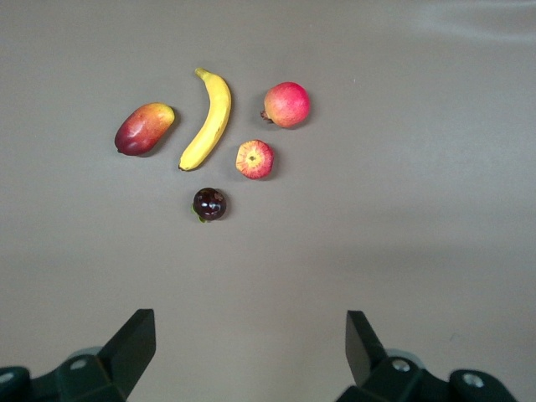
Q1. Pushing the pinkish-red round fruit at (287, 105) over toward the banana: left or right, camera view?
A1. left

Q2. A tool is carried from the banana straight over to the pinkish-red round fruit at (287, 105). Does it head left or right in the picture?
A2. right

